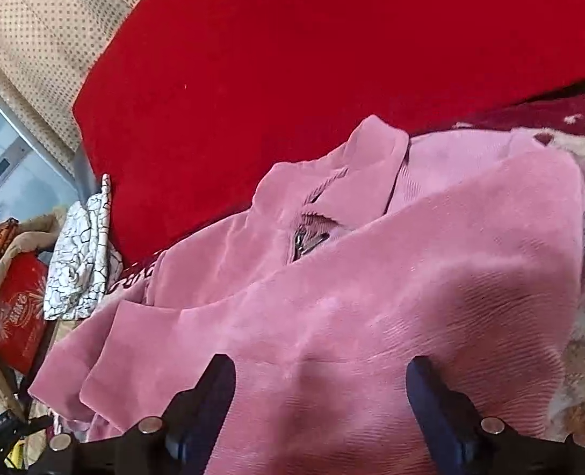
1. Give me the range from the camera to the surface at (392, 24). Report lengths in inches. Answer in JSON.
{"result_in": 12.4}
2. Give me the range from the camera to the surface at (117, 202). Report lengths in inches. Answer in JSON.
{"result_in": 27.6}
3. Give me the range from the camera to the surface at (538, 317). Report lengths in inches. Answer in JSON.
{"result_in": 3.5}
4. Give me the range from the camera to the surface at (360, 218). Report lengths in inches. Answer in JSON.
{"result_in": 8.3}
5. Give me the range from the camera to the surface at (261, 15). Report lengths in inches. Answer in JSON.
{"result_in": 15.9}
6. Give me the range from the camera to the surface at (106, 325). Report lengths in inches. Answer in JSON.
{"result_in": 10.8}
